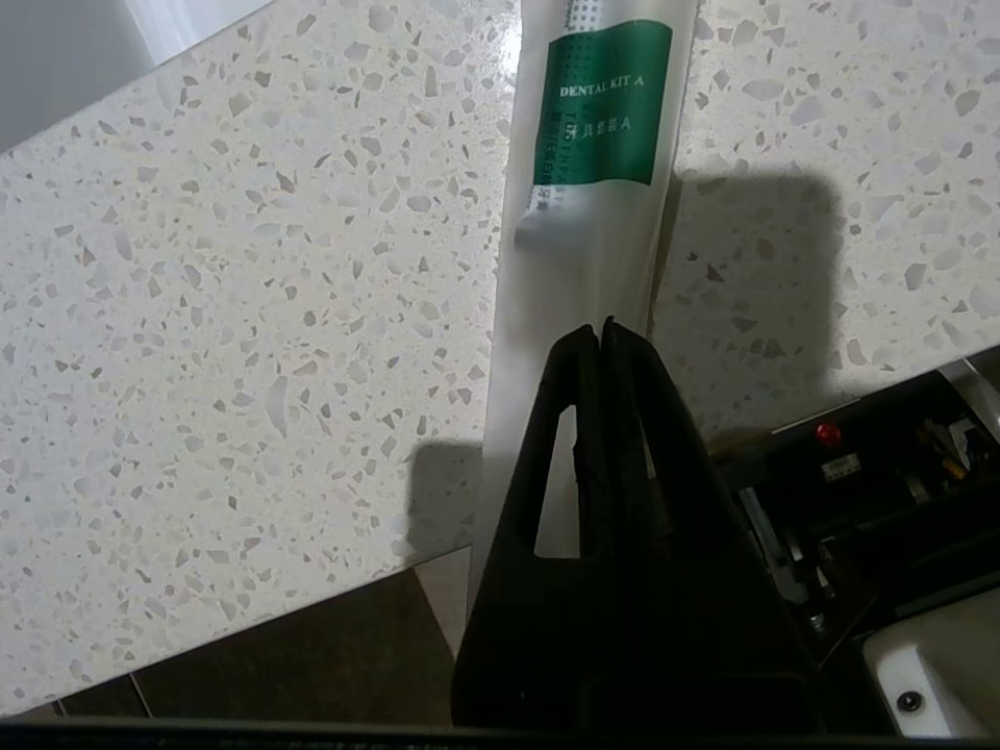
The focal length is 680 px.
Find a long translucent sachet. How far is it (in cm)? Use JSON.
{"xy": [597, 208], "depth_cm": 13.0}
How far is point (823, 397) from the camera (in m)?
0.14
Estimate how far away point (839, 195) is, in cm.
13.6
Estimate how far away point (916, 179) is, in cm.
13.4
